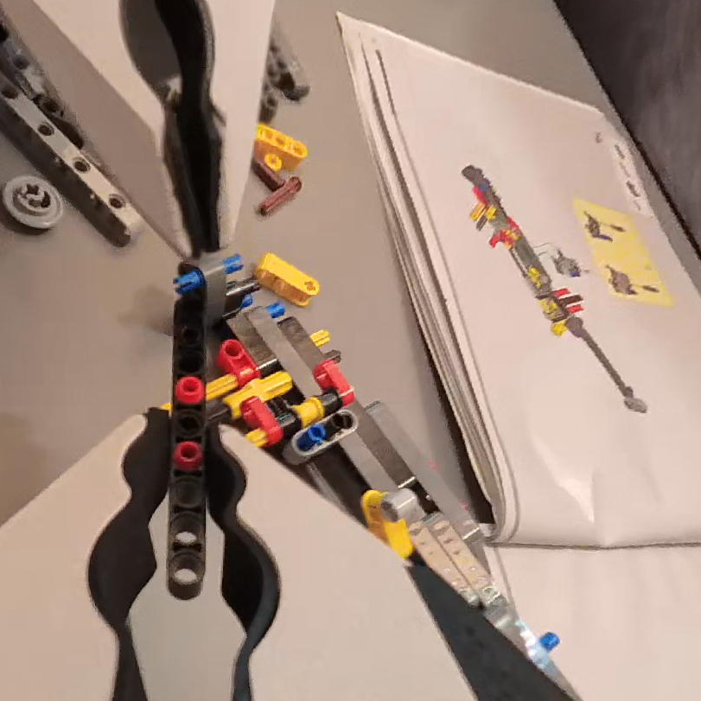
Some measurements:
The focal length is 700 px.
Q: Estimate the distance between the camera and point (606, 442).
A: 310 mm.
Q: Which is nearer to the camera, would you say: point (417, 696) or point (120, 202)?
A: Point (417, 696).
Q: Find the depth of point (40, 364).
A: 192 mm.
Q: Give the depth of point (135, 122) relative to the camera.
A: 141 mm.
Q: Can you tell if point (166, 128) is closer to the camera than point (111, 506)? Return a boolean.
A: False
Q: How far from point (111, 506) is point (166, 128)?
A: 79 mm.
